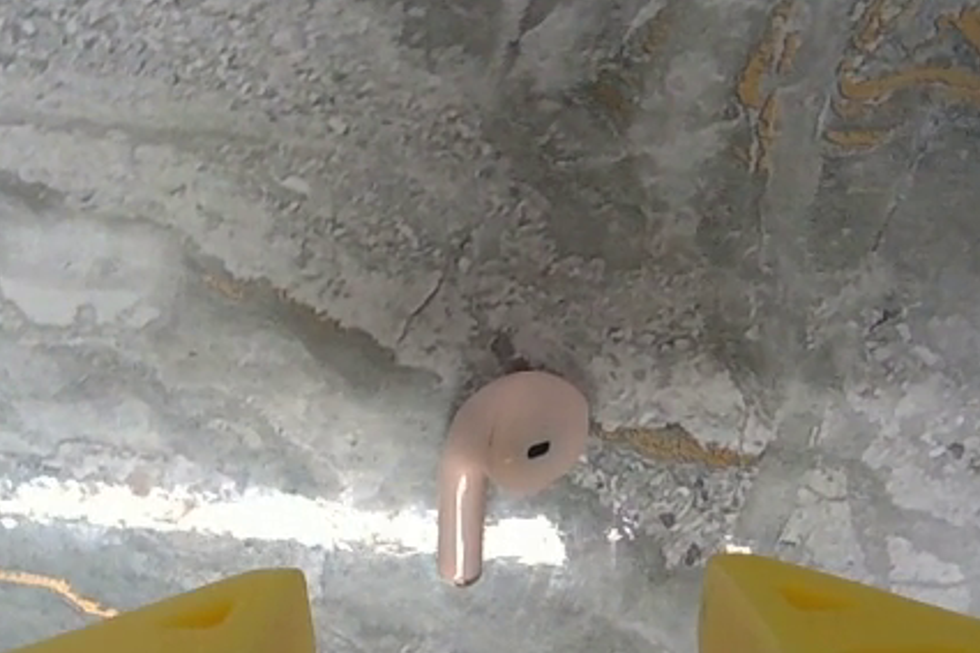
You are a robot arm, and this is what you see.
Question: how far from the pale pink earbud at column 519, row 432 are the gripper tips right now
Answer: 2.7 cm

